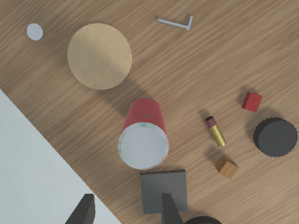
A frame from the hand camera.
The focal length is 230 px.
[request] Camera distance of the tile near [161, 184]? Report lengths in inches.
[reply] ~15 in
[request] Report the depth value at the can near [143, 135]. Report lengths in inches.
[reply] ~9 in
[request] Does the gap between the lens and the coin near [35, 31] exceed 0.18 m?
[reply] yes
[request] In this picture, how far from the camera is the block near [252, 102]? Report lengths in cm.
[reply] ~34 cm
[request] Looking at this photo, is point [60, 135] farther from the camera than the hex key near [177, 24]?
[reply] yes
